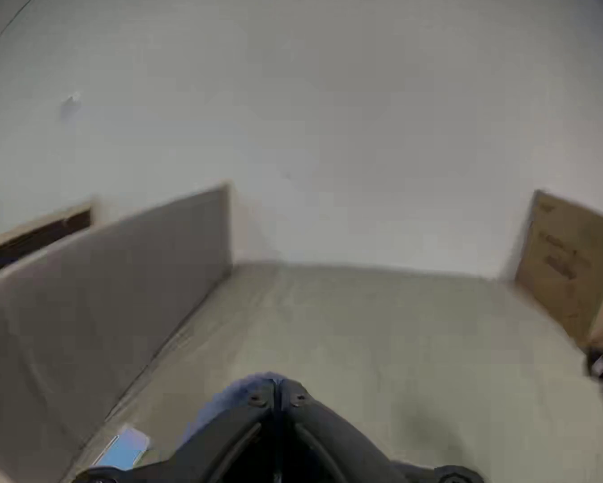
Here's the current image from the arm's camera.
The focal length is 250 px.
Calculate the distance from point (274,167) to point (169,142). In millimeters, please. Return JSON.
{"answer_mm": 542}

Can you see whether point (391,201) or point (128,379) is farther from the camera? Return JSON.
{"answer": "point (391,201)"}

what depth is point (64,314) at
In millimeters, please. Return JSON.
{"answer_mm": 290}

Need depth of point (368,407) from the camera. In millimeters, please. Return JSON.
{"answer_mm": 446}

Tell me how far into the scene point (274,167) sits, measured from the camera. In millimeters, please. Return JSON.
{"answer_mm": 1077}

